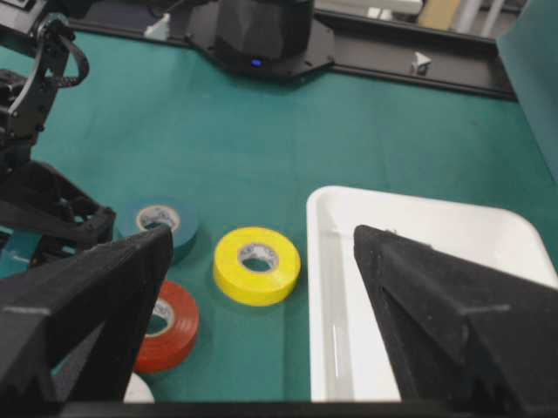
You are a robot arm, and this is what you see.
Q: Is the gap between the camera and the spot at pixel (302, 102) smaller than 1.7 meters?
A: Yes
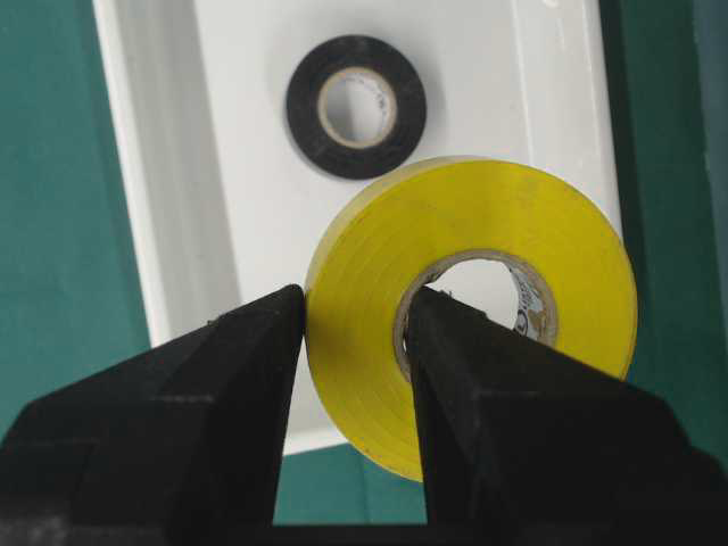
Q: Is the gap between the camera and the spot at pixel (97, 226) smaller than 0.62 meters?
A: Yes
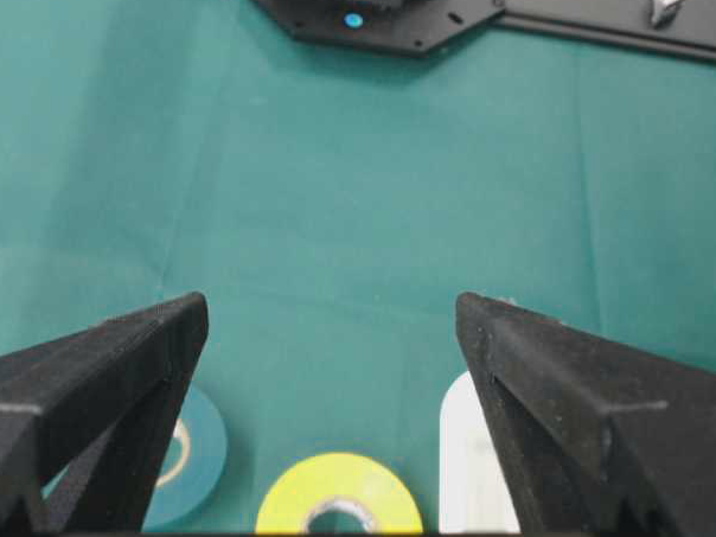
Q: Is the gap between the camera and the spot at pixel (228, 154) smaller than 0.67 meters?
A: Yes
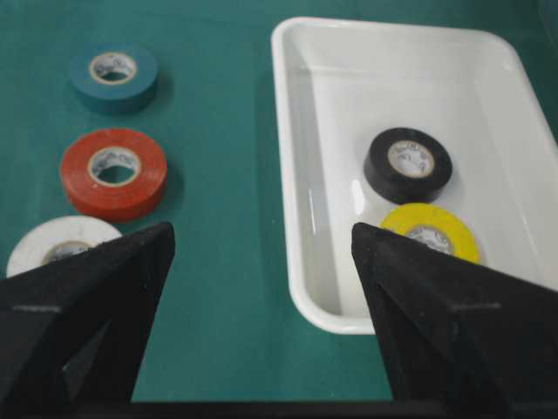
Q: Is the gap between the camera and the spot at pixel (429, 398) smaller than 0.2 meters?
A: Yes
